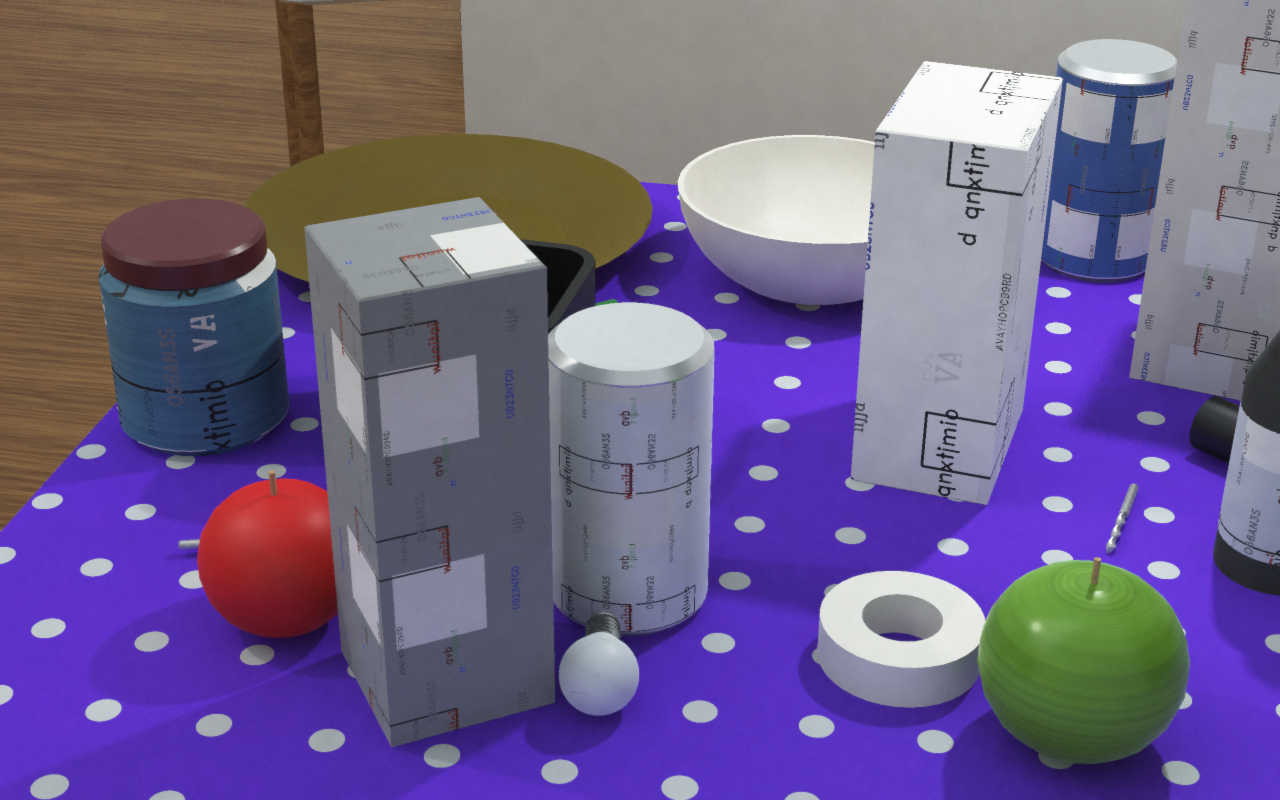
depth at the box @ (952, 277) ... 80.8 centimetres
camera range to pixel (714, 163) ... 107.8 centimetres
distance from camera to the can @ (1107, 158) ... 102.0 centimetres
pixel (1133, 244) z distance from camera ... 104.7 centimetres
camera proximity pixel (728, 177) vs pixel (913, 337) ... Pixel (913, 337)
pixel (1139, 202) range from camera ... 103.4 centimetres
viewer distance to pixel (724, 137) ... 151.5 centimetres
